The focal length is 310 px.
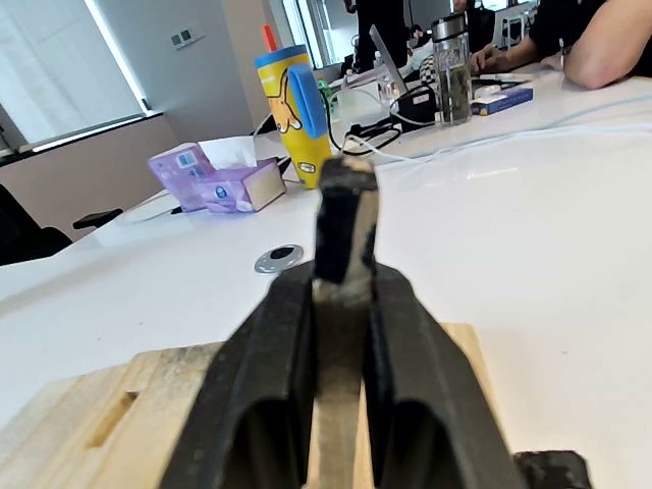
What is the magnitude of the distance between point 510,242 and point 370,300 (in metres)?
0.198

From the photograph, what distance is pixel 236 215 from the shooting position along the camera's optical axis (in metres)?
0.454

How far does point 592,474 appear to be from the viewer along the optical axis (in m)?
0.108

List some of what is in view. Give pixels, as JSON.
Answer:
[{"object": "dark-tipped wooden leg", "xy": [343, 209]}]

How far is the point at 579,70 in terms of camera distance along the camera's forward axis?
1.694 ft

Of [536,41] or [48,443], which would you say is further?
[536,41]

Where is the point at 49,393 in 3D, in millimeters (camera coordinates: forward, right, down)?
(200, -185, 89)

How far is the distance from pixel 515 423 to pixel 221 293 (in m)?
0.236

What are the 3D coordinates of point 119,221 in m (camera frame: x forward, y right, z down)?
(0.616, -0.423, -0.073)

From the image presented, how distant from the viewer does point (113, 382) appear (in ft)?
0.622

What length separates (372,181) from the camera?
2.49 inches

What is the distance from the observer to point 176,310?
0.918ft

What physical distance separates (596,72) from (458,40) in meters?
0.223

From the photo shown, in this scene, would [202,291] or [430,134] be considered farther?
[430,134]

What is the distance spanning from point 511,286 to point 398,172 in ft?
0.827

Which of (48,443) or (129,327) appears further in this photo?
(129,327)

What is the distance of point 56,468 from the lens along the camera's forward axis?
0.486ft

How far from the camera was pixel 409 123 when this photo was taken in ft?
1.921
